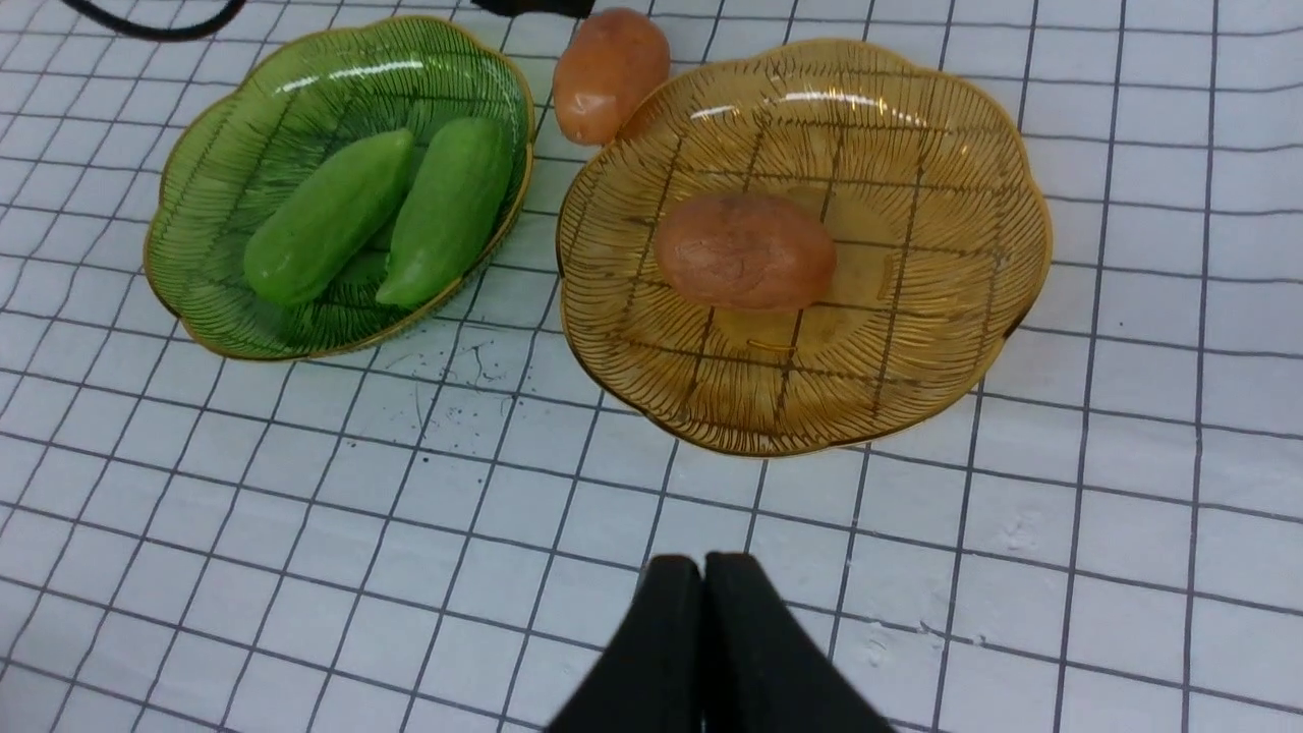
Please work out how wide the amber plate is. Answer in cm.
24.8

